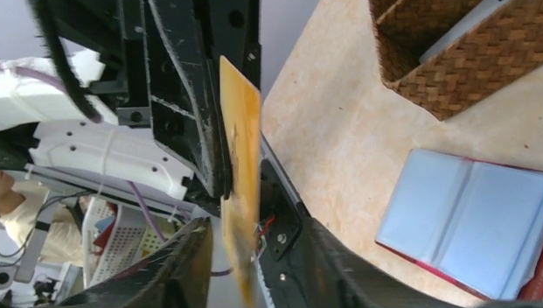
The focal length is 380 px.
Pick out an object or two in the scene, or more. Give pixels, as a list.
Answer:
- grey card (471,17)

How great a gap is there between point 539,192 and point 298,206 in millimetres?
314

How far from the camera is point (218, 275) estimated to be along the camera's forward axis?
66.3 cm

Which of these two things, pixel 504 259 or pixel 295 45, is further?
pixel 295 45

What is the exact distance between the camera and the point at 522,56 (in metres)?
0.298

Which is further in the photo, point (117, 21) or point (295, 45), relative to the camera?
point (295, 45)

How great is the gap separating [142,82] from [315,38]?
1.699ft

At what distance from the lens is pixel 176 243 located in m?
0.109

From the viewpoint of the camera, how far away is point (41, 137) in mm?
449

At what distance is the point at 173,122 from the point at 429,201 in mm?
246

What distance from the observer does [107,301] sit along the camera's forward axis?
0.224 ft

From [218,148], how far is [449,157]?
0.263m

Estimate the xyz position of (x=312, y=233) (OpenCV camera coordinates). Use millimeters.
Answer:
(13, 26, 121)

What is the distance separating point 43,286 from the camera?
334.3cm

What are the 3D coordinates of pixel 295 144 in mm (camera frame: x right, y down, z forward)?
(39, -14, 607)

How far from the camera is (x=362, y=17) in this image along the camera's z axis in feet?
1.862

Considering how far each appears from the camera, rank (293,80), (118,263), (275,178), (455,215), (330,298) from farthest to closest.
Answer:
(118,263) > (293,80) > (275,178) > (455,215) > (330,298)

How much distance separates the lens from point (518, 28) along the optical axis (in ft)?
0.910
